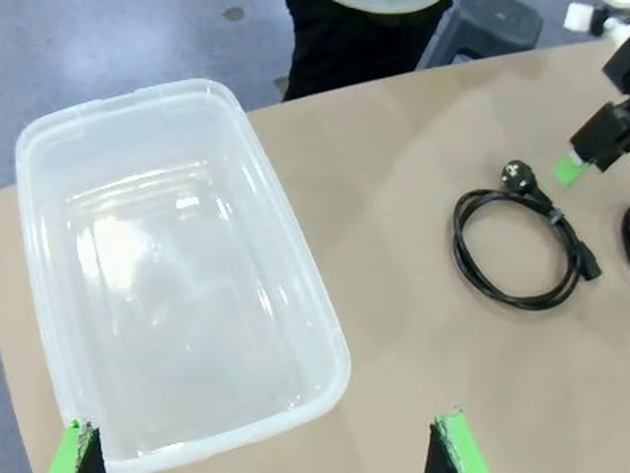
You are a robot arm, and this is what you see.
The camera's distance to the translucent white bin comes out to 0.53 metres.
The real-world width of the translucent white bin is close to 0.21 metres.
